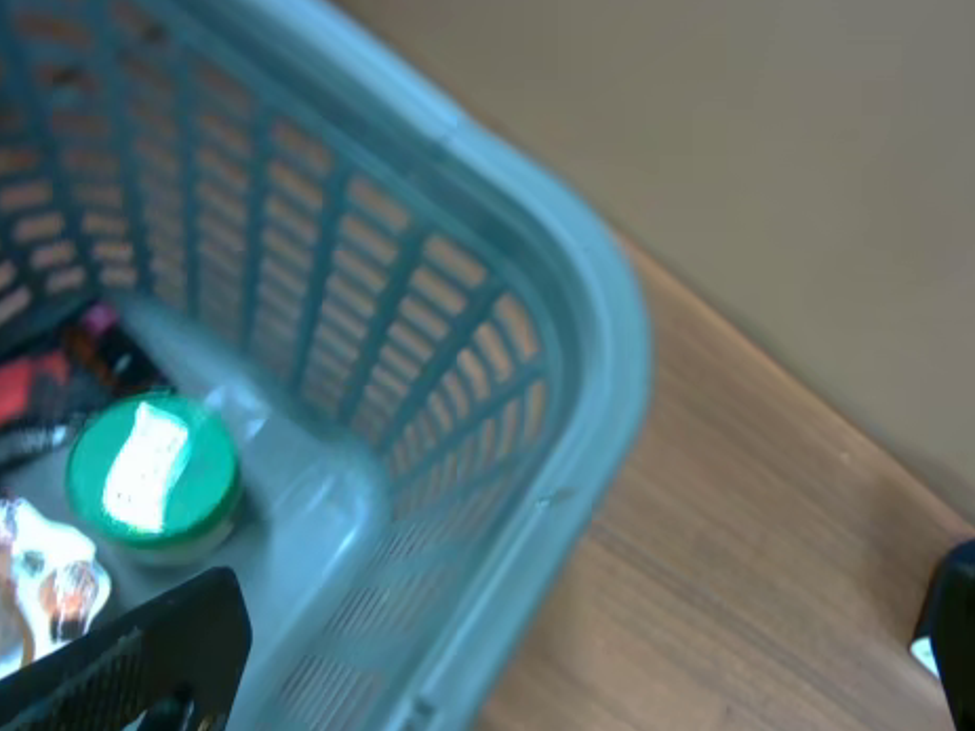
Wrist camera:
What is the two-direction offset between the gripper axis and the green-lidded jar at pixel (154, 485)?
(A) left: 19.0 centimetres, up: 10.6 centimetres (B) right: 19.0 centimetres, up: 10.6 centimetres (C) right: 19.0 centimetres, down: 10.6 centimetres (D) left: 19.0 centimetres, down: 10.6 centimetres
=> (D)
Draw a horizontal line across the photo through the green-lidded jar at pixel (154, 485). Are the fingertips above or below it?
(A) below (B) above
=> (A)
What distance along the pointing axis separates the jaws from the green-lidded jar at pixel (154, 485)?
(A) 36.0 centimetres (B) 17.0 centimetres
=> (B)
